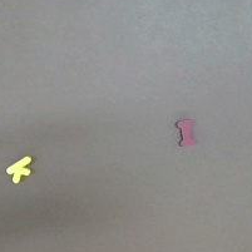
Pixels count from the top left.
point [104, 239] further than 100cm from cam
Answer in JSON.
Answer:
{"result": false}
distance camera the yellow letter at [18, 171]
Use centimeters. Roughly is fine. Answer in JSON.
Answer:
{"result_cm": 59}
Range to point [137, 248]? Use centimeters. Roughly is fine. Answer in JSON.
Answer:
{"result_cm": 61}
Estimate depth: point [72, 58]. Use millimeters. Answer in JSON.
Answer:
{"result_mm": 581}
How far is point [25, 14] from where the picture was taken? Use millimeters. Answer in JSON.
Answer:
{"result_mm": 575}
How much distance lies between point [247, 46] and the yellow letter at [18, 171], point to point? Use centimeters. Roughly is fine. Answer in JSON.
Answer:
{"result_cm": 31}
